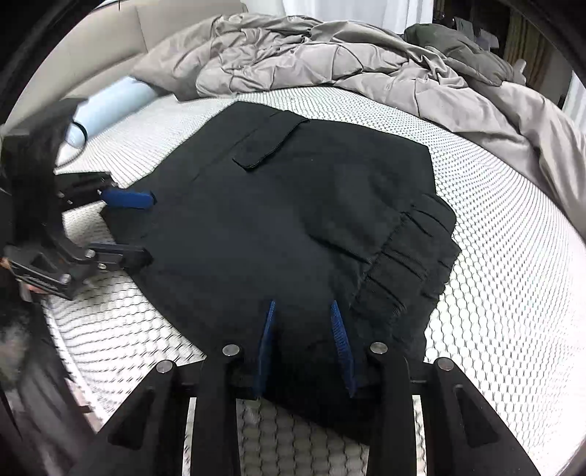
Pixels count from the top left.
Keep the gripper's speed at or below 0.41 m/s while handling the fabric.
Q: depth from camera for the spot at column 379, row 240
A: 14.5 centimetres.
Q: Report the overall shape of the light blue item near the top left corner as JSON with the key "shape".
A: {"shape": "cylindrical"}
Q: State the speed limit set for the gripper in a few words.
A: 0.41 m/s
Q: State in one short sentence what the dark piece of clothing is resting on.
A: The dark piece of clothing is on a white textured bed surface.
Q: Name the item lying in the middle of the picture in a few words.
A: a black garment
